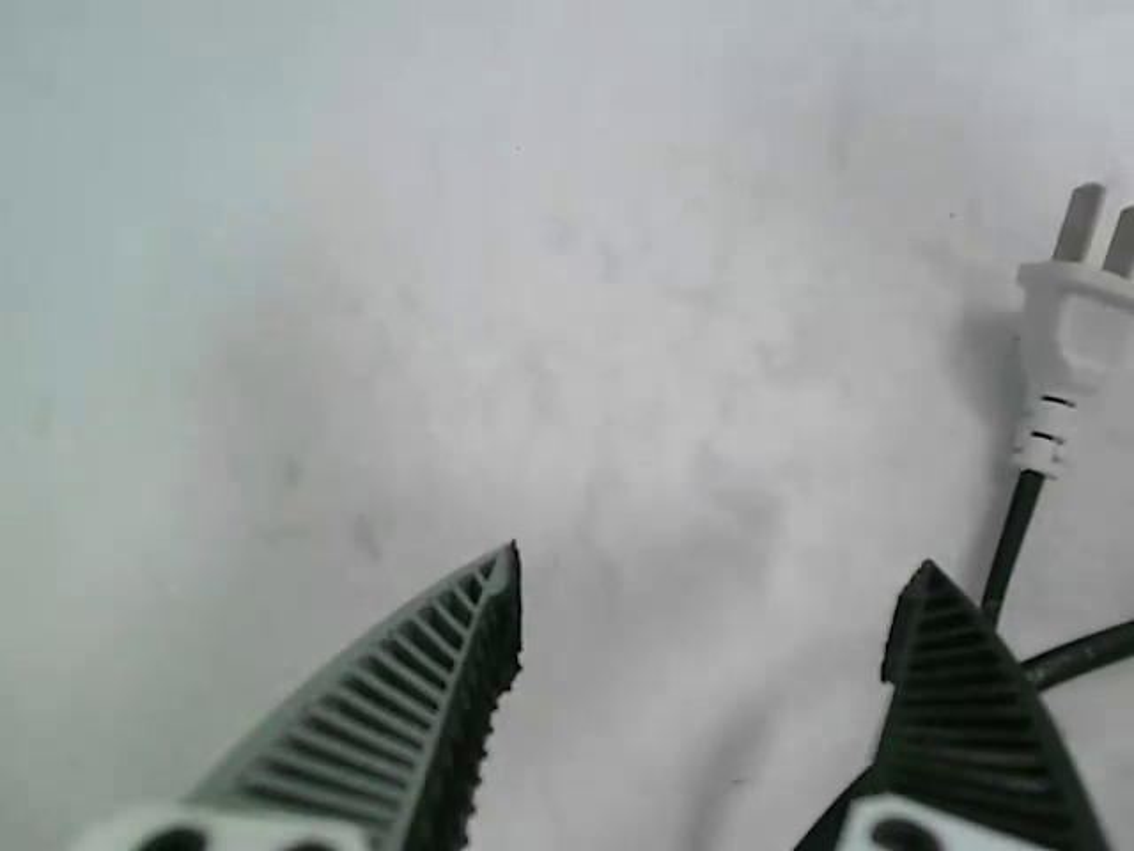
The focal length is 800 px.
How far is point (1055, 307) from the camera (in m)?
0.160
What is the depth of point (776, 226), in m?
0.180
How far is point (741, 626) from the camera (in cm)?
15.8
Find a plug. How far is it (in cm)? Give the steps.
Pixel: (1076, 302)
Edges: (1073, 425), (1077, 189)
Span in pixels = sqrt((1077 - 1073)**2 + (425 - 189)**2) = 236 px
Physical span ~ 4.8 cm
Depth = focal length * physical span / span in pixels = 800 * 4.8 / 236 = 16.3 cm
